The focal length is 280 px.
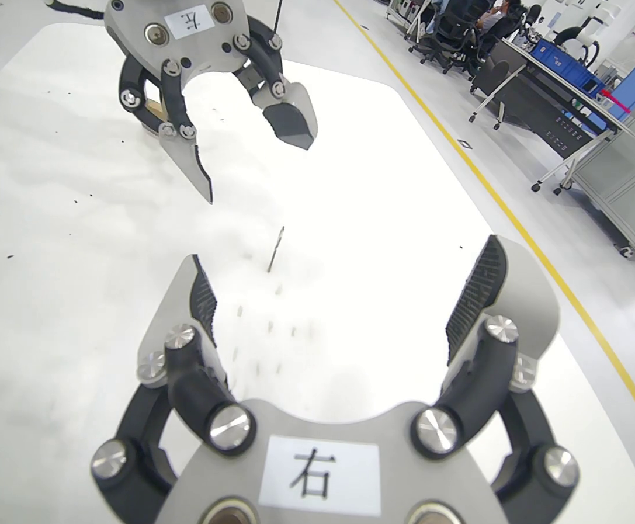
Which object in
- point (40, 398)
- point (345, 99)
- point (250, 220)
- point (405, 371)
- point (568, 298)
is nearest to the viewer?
point (40, 398)

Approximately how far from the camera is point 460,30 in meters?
3.473

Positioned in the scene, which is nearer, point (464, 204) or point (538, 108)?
point (464, 204)

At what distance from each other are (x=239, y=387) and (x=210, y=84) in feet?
1.290

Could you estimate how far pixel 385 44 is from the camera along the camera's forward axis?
347.2cm

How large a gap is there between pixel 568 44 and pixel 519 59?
84.5cm

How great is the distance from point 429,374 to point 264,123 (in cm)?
34.1

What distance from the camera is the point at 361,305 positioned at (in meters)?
0.244

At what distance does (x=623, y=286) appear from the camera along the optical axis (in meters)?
1.819

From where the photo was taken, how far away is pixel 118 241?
0.214 m

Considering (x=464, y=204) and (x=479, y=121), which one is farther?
(x=479, y=121)

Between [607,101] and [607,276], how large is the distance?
4.810 feet

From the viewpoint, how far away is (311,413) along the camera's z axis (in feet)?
0.616

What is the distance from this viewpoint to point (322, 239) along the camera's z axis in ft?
0.892

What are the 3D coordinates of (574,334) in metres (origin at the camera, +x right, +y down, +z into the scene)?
(1.357, 0.388, 1.395)

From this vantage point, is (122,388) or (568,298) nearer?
(122,388)

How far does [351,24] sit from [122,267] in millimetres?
4683

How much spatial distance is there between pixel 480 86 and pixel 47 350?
443.3 cm

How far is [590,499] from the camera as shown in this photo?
0.202m

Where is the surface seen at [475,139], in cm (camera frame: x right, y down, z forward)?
(153.4, -117.6, 251.4)

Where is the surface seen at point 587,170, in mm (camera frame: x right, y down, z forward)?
(2501, -832, 2307)

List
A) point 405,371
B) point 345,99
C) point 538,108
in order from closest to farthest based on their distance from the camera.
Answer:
point 405,371, point 345,99, point 538,108

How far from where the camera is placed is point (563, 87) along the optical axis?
6.715 ft
